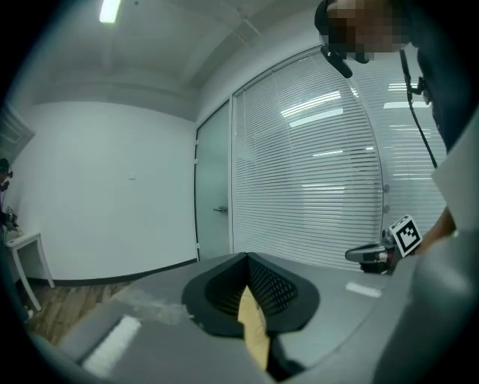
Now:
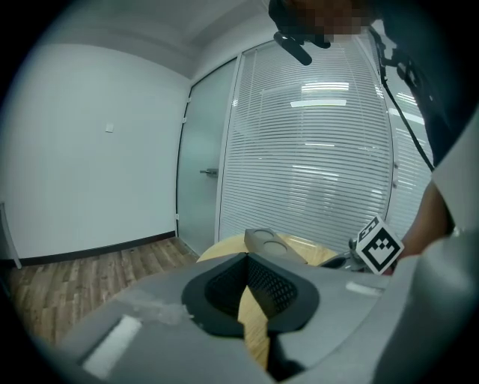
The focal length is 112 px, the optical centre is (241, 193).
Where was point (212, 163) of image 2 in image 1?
[222, 200]
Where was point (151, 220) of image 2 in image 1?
[175, 250]
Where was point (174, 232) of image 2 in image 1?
[196, 259]
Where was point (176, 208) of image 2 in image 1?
[196, 239]
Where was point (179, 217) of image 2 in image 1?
[199, 246]
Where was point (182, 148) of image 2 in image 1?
[196, 186]
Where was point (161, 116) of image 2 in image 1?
[175, 161]
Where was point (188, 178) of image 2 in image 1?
[204, 212]
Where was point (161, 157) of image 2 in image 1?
[179, 196]
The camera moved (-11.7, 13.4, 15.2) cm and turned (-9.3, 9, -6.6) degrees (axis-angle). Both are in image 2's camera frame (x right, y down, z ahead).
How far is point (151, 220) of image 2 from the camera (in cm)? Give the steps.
In image 1: (175, 250)
Lens distortion: too large to triangulate
Depth by eye: about 124.7 cm
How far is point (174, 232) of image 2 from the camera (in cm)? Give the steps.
In image 1: (196, 259)
Lens distortion: too large to triangulate
Depth by eye: about 154.2 cm
